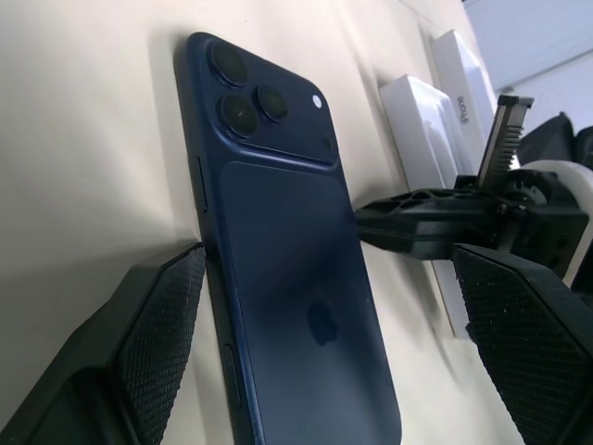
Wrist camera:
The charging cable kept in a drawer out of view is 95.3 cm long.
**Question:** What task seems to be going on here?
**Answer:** The gripper seems to be getting ready to pick up a phone, perhaps to put it in a box.

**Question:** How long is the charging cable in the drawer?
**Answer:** The charging cable is 95.3 cm long.

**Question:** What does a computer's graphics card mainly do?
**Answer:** It mainly produces the images that are shown on the screen.

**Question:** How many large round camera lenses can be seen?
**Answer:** Three lenses

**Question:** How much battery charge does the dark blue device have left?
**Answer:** The photo can't show how much charge is left, so I can't tell.

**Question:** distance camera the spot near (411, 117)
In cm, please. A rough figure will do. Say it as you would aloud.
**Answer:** twenty-three centimetres

